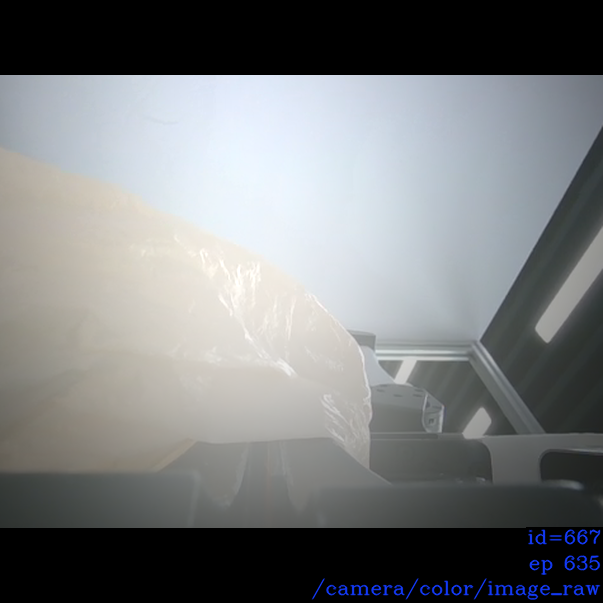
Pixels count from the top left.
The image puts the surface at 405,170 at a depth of 81cm.
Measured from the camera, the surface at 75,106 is 63cm away.
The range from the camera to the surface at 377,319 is 100cm.
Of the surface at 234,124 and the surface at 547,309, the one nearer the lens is the surface at 234,124.
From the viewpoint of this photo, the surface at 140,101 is 65cm away.
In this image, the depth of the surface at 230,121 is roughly 69cm.
